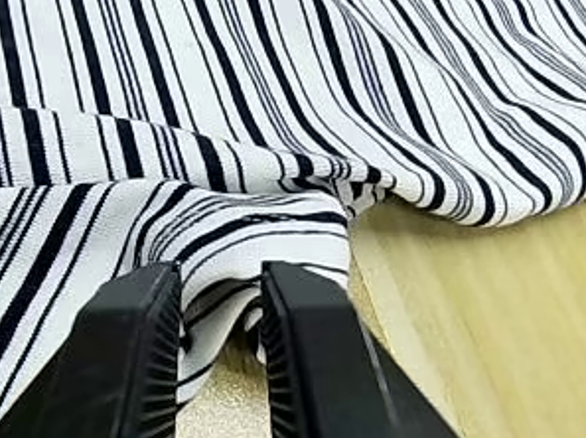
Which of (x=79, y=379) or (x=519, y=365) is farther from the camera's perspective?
(x=519, y=365)

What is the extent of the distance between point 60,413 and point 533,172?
151mm

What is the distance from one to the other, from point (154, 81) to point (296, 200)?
57 millimetres

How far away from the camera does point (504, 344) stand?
15.0 cm

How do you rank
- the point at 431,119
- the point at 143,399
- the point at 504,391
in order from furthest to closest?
the point at 431,119, the point at 504,391, the point at 143,399

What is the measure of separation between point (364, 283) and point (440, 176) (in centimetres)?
3.8

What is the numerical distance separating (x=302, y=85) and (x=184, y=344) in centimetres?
9.2

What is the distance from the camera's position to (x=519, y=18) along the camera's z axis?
22.9 cm

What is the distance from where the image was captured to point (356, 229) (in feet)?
0.505

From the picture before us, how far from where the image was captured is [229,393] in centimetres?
11.8

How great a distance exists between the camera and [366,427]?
0.062 metres

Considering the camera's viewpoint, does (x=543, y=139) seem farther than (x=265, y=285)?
Yes

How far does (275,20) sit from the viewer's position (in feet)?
0.615

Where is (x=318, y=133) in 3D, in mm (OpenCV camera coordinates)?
(7, -23, 163)

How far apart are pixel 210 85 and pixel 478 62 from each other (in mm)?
94

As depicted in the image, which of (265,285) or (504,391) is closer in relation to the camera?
(265,285)

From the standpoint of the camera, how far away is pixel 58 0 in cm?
16.3

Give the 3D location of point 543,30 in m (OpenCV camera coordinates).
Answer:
(0.090, -0.068, 0.231)

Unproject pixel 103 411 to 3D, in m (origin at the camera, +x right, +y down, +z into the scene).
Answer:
(-0.020, 0.020, 0.061)

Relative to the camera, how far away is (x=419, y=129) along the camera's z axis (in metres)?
0.176

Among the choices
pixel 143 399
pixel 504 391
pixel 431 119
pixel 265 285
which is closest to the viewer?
pixel 143 399

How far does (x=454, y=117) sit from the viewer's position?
18.4 centimetres

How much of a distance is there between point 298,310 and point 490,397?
0.082 m
